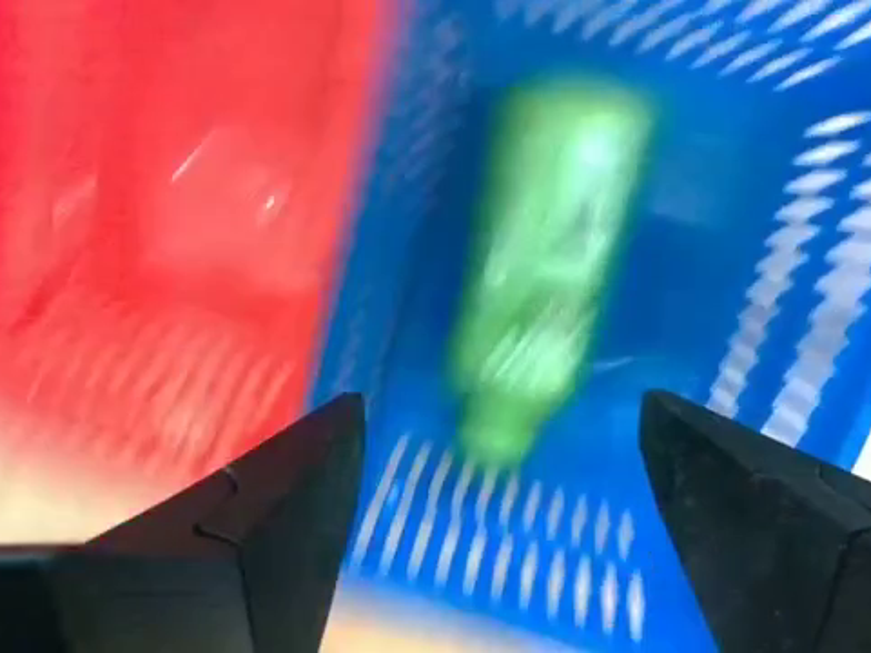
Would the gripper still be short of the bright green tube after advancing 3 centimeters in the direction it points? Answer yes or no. yes
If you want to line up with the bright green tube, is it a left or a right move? right
